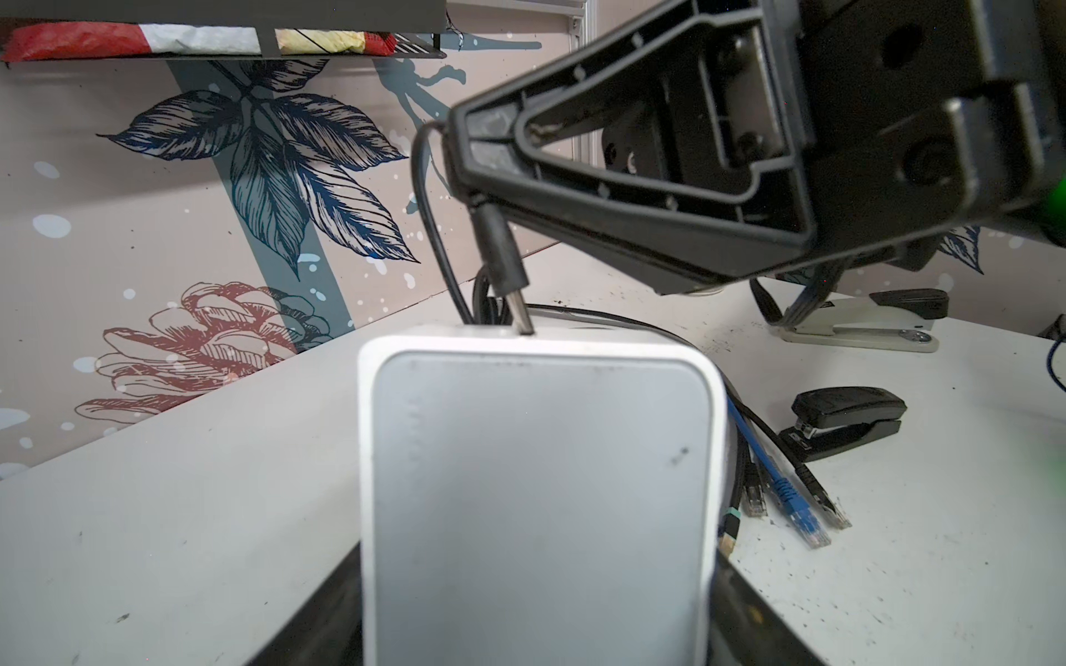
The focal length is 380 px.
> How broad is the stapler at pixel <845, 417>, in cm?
roughly 5.2 cm
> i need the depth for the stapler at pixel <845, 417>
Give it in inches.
roughly 11.7 in
